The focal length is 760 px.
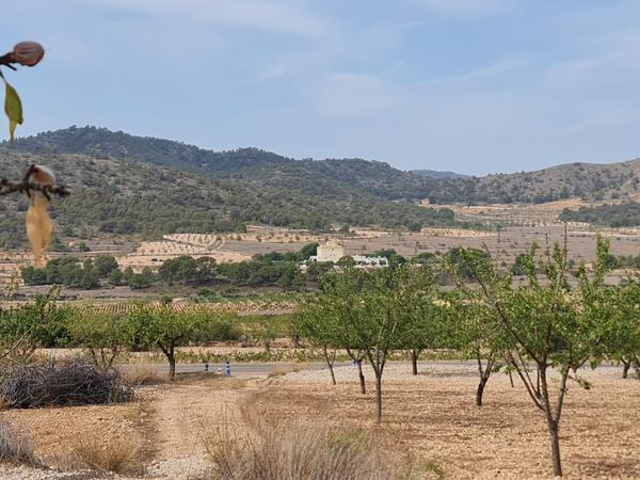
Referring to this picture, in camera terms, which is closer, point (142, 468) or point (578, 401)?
point (142, 468)

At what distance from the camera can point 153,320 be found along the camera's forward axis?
3093 centimetres

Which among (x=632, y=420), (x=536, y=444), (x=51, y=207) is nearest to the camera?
(x=51, y=207)

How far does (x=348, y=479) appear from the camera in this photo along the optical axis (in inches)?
329

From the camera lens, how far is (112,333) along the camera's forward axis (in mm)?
29745

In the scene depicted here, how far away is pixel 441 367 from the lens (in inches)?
1506

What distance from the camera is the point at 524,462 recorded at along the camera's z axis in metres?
13.8

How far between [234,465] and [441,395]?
59.7 feet

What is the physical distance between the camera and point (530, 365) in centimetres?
3744

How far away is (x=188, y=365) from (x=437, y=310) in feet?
53.5

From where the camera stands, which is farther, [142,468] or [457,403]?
[457,403]

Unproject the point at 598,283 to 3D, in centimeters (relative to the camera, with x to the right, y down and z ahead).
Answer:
(418, 65, 1134)

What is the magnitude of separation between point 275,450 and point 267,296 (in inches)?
2673

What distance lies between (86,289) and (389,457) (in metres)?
69.9

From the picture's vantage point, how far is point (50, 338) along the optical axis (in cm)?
4384

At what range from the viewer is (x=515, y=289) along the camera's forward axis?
12.6 meters

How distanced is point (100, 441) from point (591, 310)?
9727 mm

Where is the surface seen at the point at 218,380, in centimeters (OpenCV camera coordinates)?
(-404, 557, 2994)

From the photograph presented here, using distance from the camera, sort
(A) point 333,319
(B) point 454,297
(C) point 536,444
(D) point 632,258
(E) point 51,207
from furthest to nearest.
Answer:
1. (D) point 632,258
2. (A) point 333,319
3. (C) point 536,444
4. (B) point 454,297
5. (E) point 51,207

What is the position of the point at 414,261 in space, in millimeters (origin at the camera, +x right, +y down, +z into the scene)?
(2402, 558, 19234)

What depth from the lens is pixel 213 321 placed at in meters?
49.7

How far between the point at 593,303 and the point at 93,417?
1350cm

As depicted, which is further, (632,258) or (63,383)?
(632,258)
